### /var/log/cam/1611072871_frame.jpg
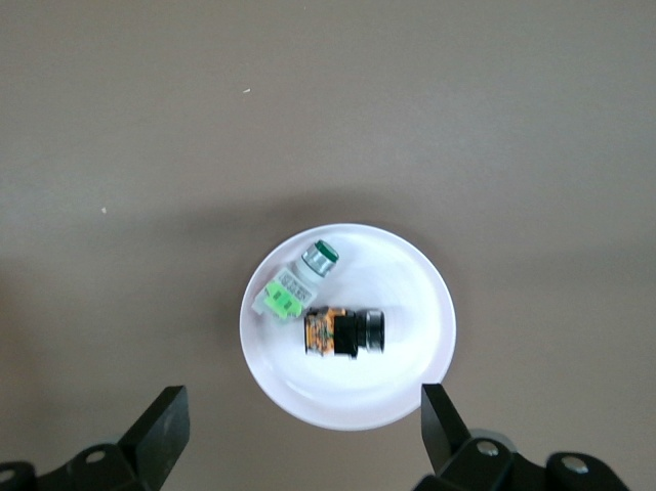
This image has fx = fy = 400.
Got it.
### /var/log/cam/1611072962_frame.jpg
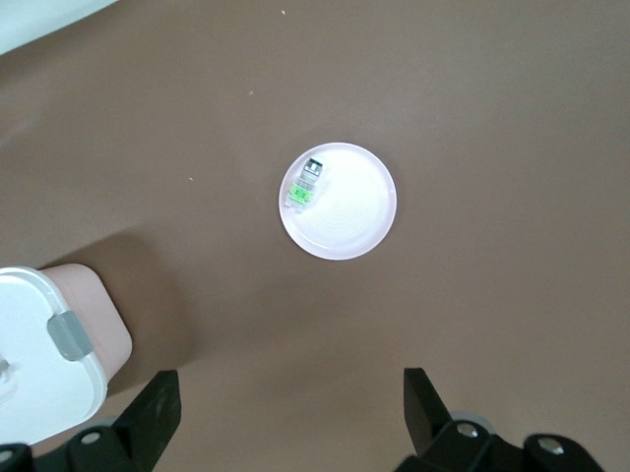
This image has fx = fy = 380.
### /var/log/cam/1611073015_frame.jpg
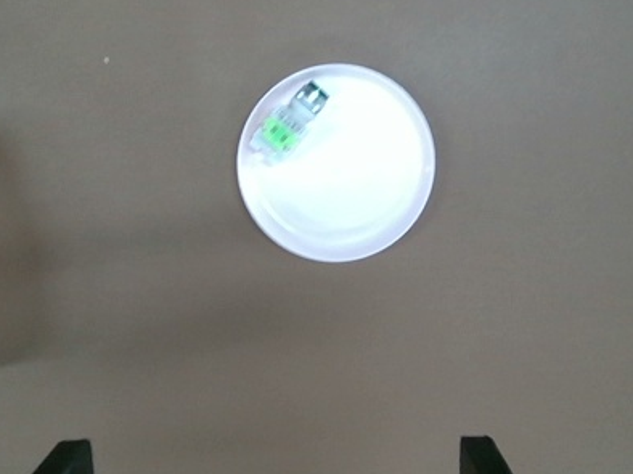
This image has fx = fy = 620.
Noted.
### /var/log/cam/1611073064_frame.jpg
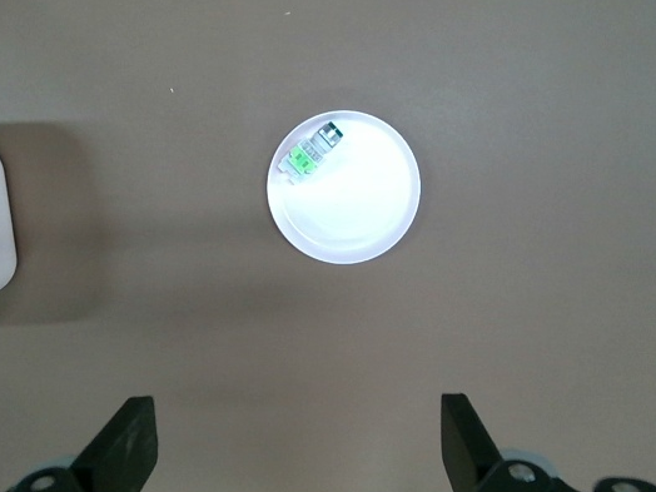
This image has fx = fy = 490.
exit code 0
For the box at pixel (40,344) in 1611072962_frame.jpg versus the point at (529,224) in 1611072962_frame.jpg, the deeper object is the point at (529,224) in 1611072962_frame.jpg.
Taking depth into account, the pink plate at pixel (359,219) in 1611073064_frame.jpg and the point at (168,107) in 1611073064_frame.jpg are 27.2 cm apart.
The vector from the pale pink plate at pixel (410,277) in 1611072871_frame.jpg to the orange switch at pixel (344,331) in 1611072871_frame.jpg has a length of 7.4 cm.
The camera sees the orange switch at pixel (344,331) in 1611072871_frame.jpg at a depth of 32.7 cm.
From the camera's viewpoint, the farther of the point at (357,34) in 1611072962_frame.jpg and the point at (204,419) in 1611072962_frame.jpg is the point at (204,419) in 1611072962_frame.jpg.
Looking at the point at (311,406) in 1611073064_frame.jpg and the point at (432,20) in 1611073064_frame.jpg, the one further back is the point at (311,406) in 1611073064_frame.jpg.
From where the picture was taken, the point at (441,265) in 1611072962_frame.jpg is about 62.7 cm away.
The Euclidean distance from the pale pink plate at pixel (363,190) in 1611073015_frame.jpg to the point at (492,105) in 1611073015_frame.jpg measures 14.6 cm.
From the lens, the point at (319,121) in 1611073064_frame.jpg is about 57.7 cm away.
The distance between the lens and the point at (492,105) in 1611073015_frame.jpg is 58.6 cm.
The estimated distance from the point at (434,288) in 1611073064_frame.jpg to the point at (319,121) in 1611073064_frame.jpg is 25.2 cm.
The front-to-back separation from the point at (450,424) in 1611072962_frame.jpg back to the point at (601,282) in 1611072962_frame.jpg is 51.2 cm.
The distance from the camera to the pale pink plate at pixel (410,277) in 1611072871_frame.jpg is 34.2 cm.
